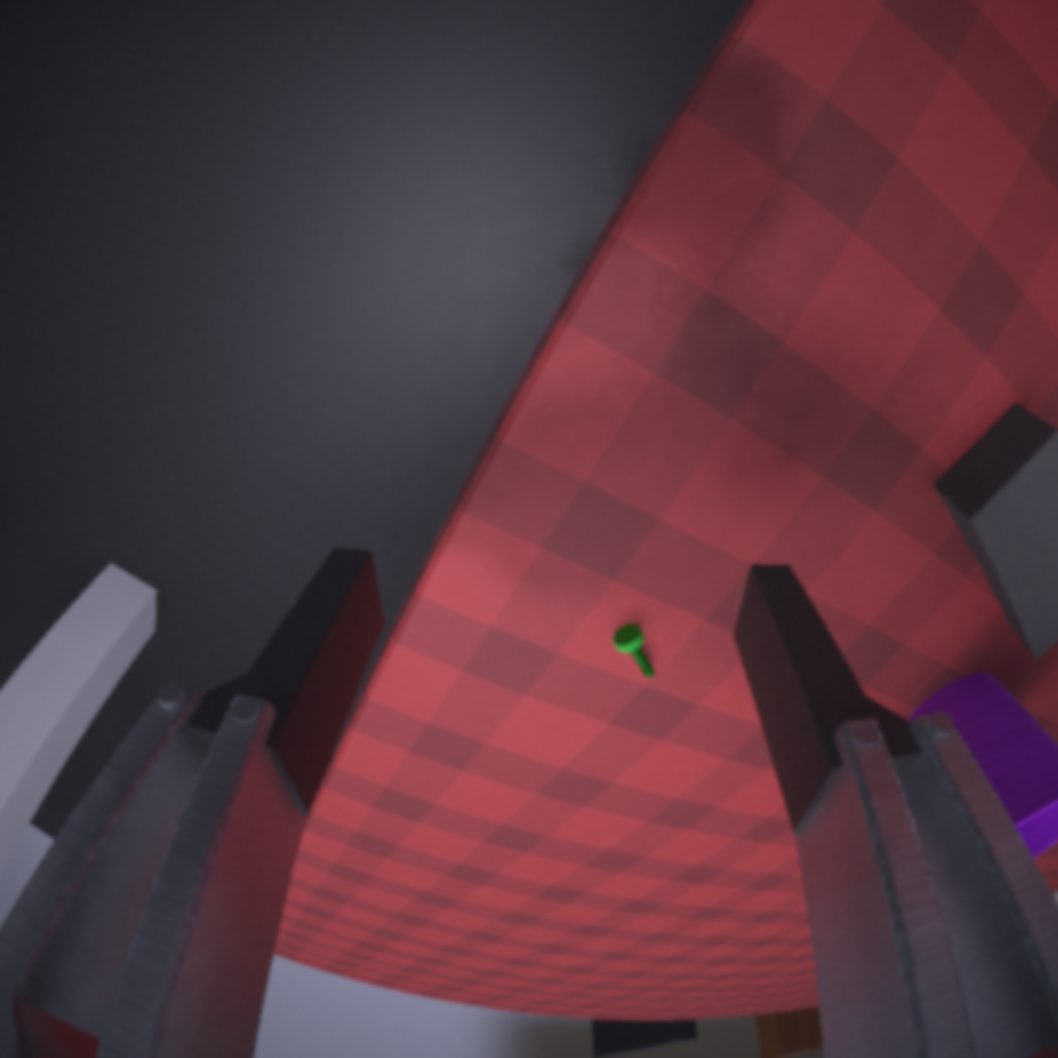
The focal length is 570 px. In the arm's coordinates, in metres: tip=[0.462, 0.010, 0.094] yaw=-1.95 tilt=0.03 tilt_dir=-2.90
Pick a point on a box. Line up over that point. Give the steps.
Box: at (1026, 525)
Spot straight below the gripper: (560, 510)
Gap right in the picture ≈ 0.140 m
Gap up in the picture ≈ 0.012 m (measured in the arm's xy plane; from this camera angle, the point appears below the landing spot)
Picture right, in the arm's axes = (cos(yaw), sin(yaw)) = (cos(-1.95), sin(-1.95)) = (-0.370, -0.929)
Picture up, in the arm's axes = (-sin(yaw), cos(yaw)) = (0.929, -0.370)
Move = gap right × picture right + gap up × picture up = 0.140 × (-0.370, -0.929) + 0.012 × (0.929, -0.370) = (-0.041, -0.135) m
Target = tip + move = (0.462, 0.010) + (-0.041, -0.135) = (0.421, -0.125) m
Length of the move = √((-0.041)² + (-0.135)²) = 0.141 m
Lined up already (within 0.02 m)? 0.141 ≥ 0.02, so no
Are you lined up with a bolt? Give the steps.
Bolt: at (631, 641)
Spot straight below the gripper: (560, 510)
Gap right in the picture ≈ 0.022 m
Gap up in the picture ≈ -0.040 m
Picture right, in the arm's axes = (cos(yaw), sin(yaw)) = (cos(-1.95), sin(-1.95)) = (-0.370, -0.929)
Picture up, in the arm's axes = (-sin(yaw), cos(yaw)) = (0.929, -0.370)
Move = gap right × picture right + gap up × picture up = 0.022 × (-0.370, -0.929) + (-0.040) × (0.929, -0.370) = (-0.045, -0.006) m
Target = tip + move = (0.462, 0.010) + (-0.045, -0.006) = (0.417, 0.004) m
Length of the move = √((-0.045)² + (-0.006)²) = 0.045 m
Lined up (within 0.02 m)? 0.045 ≥ 0.02, so no
